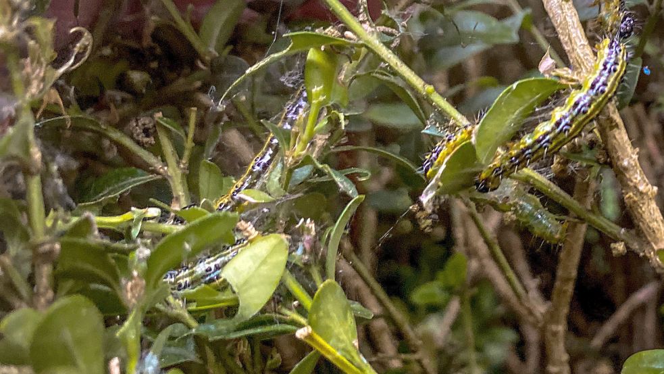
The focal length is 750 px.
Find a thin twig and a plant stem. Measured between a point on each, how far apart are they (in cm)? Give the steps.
Thin twig: pixel (577, 208), depth ≈ 11.9 cm
Plant stem: pixel (385, 300), depth ≈ 15.5 cm
Gap across the image ≈ 3.4 cm
Depth gap = 15.5 - 11.9 = 3.6 cm
Distance = sqrt(gap across the image^2 + depth gap^2) = sqrt(3.4^2 + 3.6^2) = 5.0 cm
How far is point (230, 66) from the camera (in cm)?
14.7
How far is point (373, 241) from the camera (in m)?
0.169
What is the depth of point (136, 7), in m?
0.149
